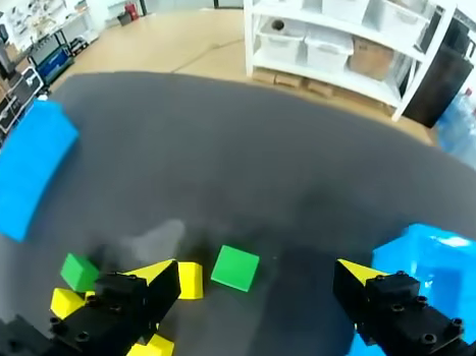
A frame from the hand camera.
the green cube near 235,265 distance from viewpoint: 6 in
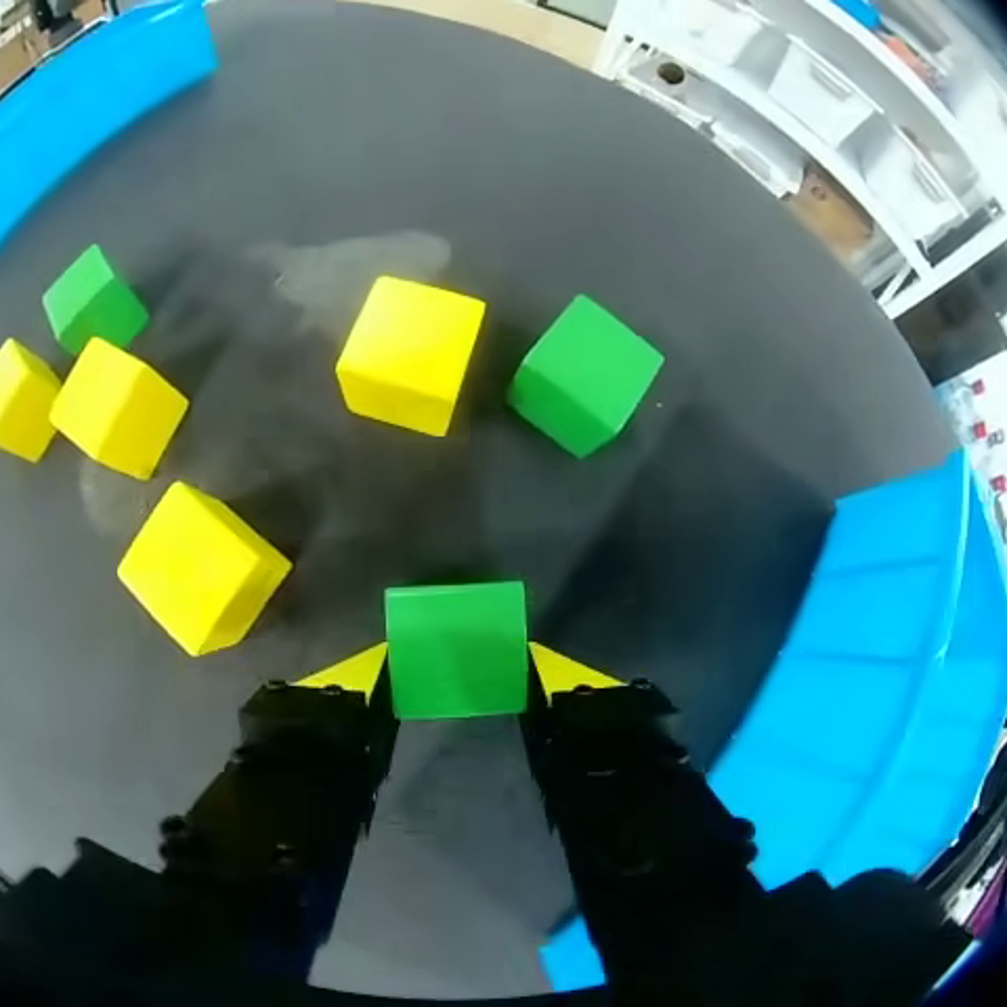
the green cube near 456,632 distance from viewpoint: 3 in
